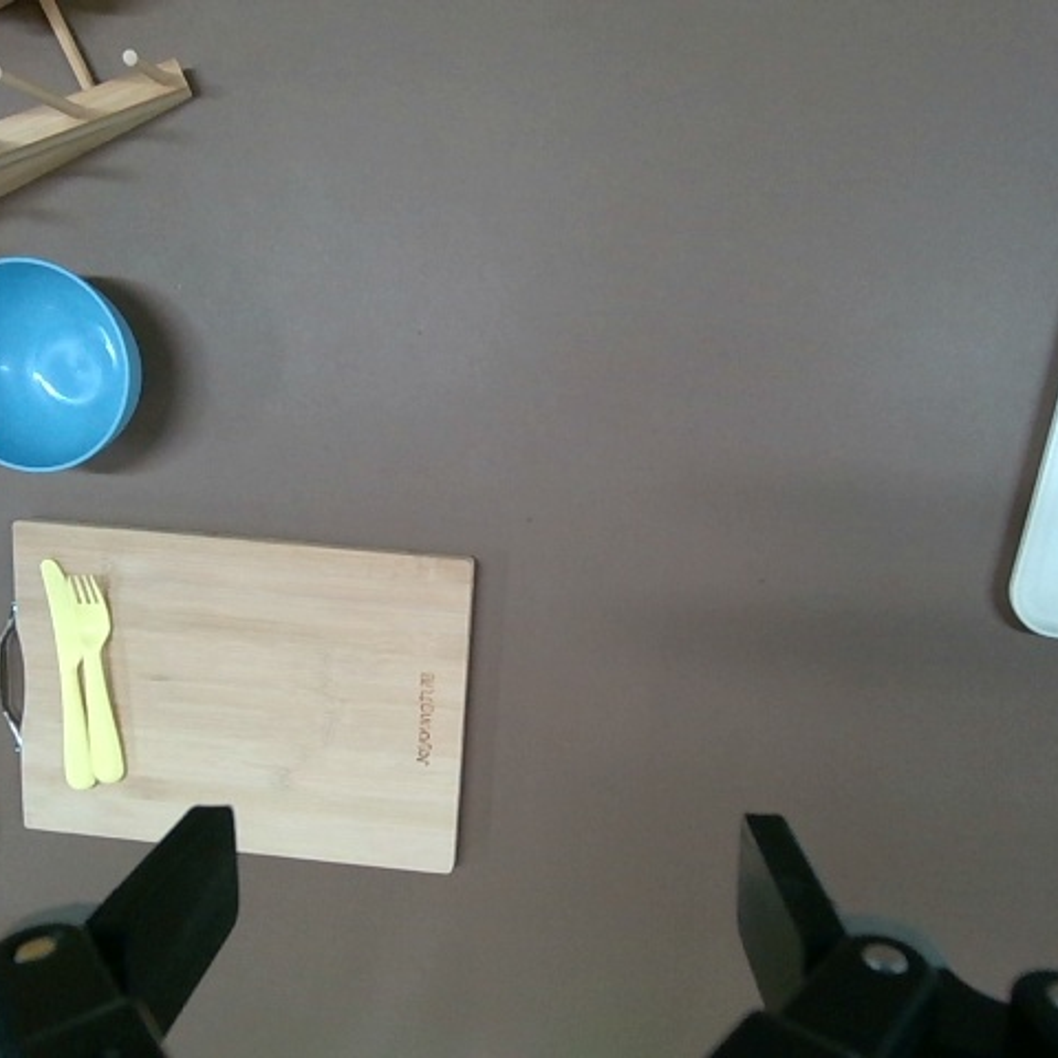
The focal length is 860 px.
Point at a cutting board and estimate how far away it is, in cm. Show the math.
Pixel: (287, 677)
Edge pixels: (25, 679), (462, 715)
Size in pixels = √((462 - 25)² + (715 - 679)²) = 438 px
True size ≈ 32.2 cm
Depth = focal length × true size / size in pixels = 860 × 32.2 / 438 = 63.2 cm
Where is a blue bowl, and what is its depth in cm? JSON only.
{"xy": [34, 358], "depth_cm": 57.4}
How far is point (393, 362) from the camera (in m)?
0.581
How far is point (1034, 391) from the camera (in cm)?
56.6
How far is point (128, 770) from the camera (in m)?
0.630
